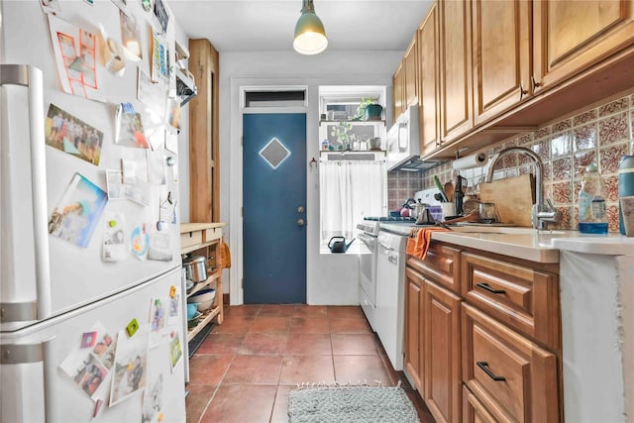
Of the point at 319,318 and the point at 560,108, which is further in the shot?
the point at 319,318

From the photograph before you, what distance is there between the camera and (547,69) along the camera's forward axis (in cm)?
110

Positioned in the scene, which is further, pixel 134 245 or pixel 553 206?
pixel 553 206

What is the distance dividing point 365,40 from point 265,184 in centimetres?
176

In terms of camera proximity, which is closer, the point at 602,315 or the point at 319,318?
the point at 602,315

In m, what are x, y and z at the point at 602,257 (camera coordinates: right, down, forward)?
(0.56, 0.09, 0.58)

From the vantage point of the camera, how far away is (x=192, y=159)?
294 centimetres

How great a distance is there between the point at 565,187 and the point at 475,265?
2.53ft

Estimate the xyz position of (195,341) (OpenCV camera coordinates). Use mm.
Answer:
(-926, 990, 2291)

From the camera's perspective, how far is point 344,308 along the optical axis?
3080mm

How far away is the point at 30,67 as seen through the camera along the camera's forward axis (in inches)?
24.8

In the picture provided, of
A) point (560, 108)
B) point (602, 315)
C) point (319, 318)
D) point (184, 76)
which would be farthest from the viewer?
point (319, 318)

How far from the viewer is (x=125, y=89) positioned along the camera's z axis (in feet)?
3.11

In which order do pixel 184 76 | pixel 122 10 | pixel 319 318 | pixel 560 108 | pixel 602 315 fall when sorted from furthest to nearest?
pixel 319 318
pixel 184 76
pixel 560 108
pixel 122 10
pixel 602 315

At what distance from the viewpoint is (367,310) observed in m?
2.64

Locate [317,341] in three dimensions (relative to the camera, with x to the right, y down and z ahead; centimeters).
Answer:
(0, 99, 230)

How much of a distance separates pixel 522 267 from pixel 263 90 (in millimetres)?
3120

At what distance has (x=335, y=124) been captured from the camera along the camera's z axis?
3311mm

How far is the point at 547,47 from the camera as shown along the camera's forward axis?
110 centimetres

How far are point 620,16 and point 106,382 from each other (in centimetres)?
174

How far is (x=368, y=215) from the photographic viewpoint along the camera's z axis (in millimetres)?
3301

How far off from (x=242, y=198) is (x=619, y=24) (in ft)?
9.59

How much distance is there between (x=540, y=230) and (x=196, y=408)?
184 cm
